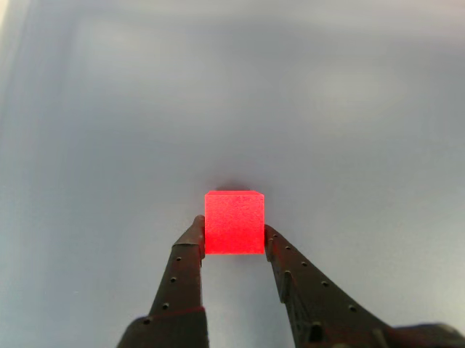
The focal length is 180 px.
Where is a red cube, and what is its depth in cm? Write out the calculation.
Position in the image: (234, 221)
Endpoints: (205, 222), (264, 222)
Apparent size = 264 - 205 = 59 px
Actual size: about 3.8 cm
Distance from the camera = focal length * actual size / apparent size = 180 * 3.8 / 59 = 11.6 cm
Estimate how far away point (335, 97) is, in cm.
15.0
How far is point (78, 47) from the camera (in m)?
0.148
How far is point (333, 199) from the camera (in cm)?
14.9
